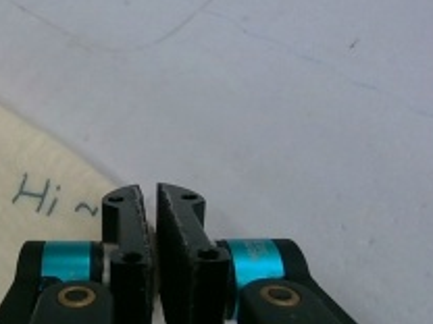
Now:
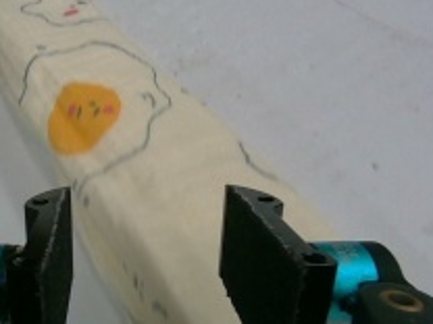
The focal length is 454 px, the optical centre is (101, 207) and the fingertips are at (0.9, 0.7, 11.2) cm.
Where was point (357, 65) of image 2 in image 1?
[33, 88]
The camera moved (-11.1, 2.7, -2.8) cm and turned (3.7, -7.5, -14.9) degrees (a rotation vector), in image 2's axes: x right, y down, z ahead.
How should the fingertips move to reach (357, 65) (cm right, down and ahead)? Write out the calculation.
In image 1: (33, 88)
Lens distortion: small
Corrected for the turn = (33, 88) rotated by (-3.7, 7.5, 14.9) degrees = (121, 114)
Parallax in x = 121 − 357 = -236 px
Pixels from centre = 121 − 101 = 20 px
Depth = (focal length × move right − pixels from centre × move ahead) / parallax = (454 × (-11.1) − 20 × (-2.8)) / (-236) = (-5039.4 − (-56)) / (-236) = -4983.4 / (-236) = 21.1 cm
Right of the camera = (x − centre x) × depth / focal length = (357 − 101) × 21.1 / 454 = 11.9 cm
Down from the camera = (y − centre y) × depth / focal length = (65 − 207) × 21.1 / 454 = -6.6 cm
From the fingertips = (right, down, depth) − fingertips = (11.9, -6.6, 21.1) − (0.9, 0.7, 11.2) = (11.0, -7.3, 9.9) cm
If I closed now, would that point be between the fingertips? no
